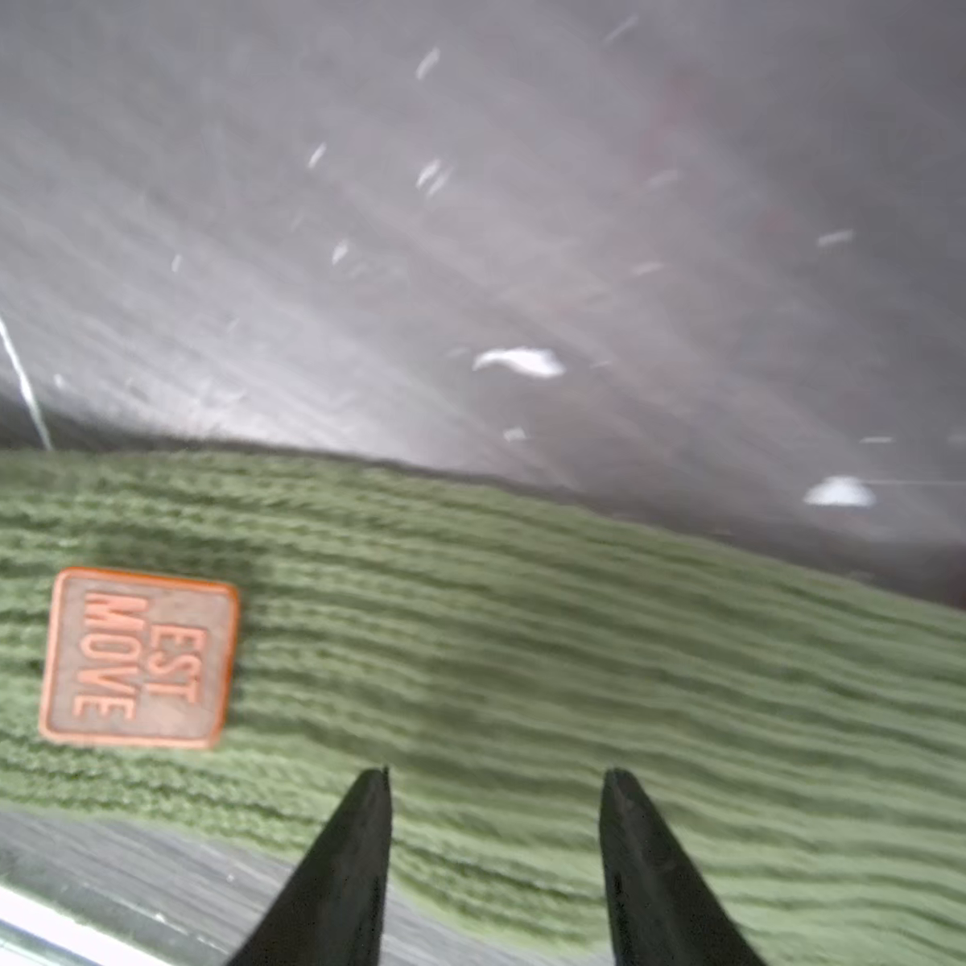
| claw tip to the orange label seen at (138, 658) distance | 0.07 meters |
